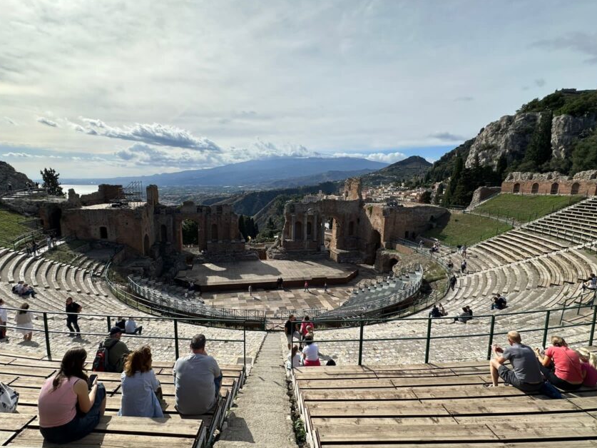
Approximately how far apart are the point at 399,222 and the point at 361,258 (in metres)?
5.61

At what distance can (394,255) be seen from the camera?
3263cm

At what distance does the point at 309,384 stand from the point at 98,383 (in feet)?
11.2

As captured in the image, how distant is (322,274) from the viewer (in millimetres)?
29530

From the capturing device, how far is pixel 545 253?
2201 cm

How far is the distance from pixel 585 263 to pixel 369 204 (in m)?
21.2

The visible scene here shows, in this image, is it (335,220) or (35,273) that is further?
(335,220)

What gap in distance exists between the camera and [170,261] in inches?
1230

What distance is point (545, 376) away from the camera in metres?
5.40

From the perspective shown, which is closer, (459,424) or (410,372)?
(459,424)

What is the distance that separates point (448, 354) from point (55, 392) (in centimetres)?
1055

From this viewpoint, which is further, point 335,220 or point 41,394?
point 335,220

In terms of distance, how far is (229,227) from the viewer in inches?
1378

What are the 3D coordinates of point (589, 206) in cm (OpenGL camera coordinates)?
(2223, 124, -2697)

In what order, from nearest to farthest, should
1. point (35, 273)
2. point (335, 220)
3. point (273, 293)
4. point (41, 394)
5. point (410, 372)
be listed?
1. point (41, 394)
2. point (410, 372)
3. point (35, 273)
4. point (273, 293)
5. point (335, 220)

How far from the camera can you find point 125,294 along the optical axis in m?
18.3

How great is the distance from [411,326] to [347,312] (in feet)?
13.5

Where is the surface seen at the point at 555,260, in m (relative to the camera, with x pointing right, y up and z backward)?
(14.97, -2.23, -20.32)

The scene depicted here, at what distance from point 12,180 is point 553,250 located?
57.0 metres

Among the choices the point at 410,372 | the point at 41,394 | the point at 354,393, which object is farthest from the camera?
the point at 410,372

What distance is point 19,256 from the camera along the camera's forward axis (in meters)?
18.8

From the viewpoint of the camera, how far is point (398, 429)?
3.89 metres

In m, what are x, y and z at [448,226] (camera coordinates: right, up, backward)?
(15.46, -0.38, -35.43)
